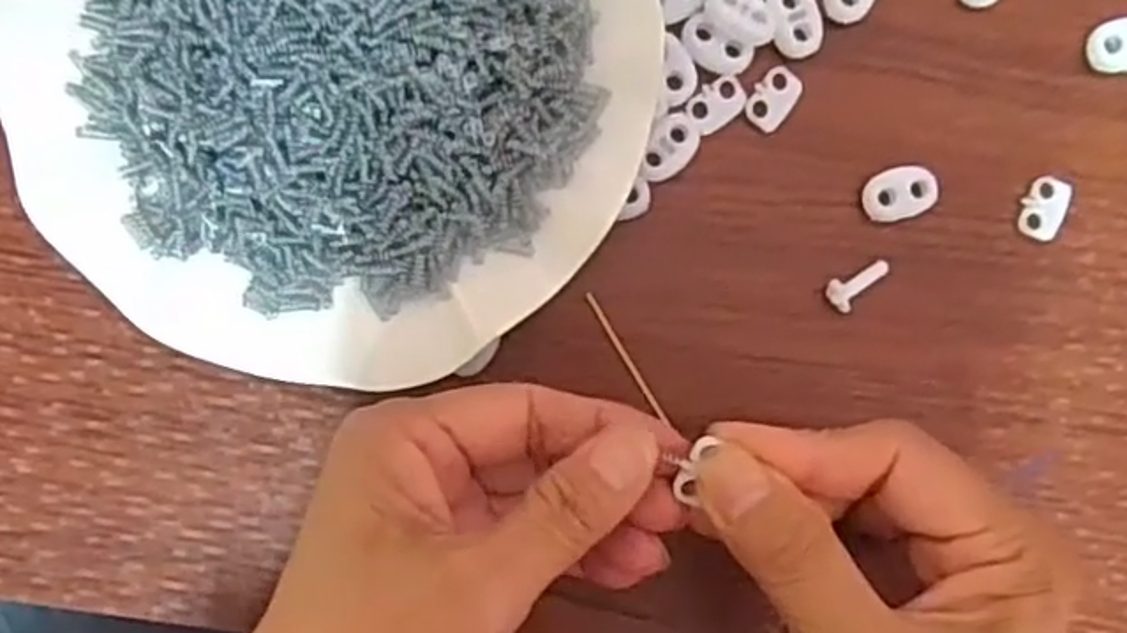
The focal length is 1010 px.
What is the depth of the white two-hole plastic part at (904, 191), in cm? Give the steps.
Endpoints: (860, 194), (939, 194)
Physical span ≈ 2.4 cm
Span in pixels = 939 - 860 = 79 px
Distance = focal length · physical span / span in pixels = 1010 · 2.4 / 79 = 30.7 cm
